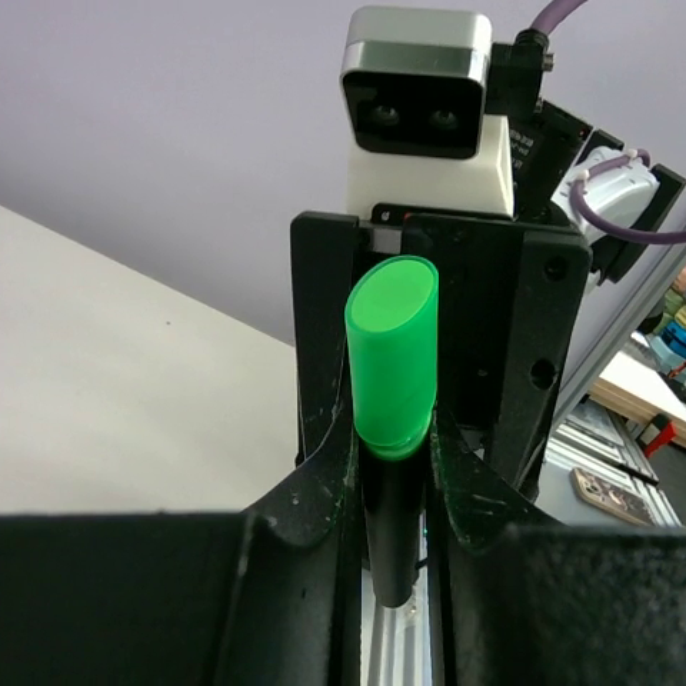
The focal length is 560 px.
What's the end-to-end length of the green cap?

0.043 metres.

Determine whether the green cap is narrower than 0.04 metres.

Yes.

Tell me the distance from the viewpoint to the green cap.

0.107 metres.

